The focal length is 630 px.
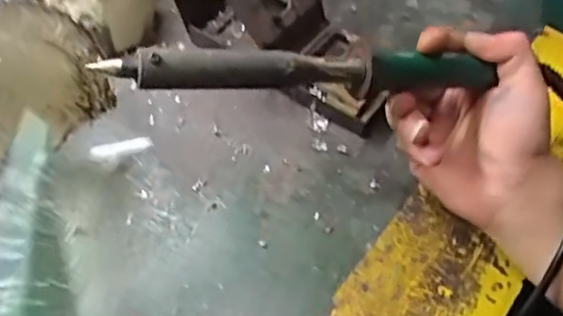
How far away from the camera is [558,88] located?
15.45 inches

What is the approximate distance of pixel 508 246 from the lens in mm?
390

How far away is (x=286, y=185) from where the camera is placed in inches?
17.06

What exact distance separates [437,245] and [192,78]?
0.199m

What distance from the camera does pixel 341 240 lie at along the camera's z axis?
414 mm

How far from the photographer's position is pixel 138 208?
1.384 feet

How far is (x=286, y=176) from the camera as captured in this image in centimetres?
43.8

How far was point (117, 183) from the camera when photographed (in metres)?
0.429

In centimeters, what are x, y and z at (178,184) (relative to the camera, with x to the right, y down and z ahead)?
(-7.0, 1.8, 43.2)

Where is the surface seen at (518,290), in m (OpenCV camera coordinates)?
(0.149, 0.083, 0.396)

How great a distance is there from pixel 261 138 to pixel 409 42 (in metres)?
0.156

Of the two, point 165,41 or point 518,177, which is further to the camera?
point 165,41

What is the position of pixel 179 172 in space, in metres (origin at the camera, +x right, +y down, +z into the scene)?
(-0.071, 0.010, 0.437)

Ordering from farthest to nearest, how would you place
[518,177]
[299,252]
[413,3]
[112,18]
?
1. [413,3]
2. [112,18]
3. [299,252]
4. [518,177]

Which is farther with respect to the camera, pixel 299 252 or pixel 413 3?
pixel 413 3

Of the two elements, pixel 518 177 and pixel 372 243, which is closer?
pixel 518 177

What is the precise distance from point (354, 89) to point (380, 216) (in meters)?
0.108

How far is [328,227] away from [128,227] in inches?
5.16

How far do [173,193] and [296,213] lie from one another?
84 millimetres

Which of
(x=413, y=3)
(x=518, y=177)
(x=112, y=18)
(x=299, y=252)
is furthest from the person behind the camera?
(x=413, y=3)

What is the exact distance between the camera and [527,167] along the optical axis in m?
0.364

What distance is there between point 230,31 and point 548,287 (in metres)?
0.300

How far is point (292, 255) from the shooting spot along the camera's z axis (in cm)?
40.4
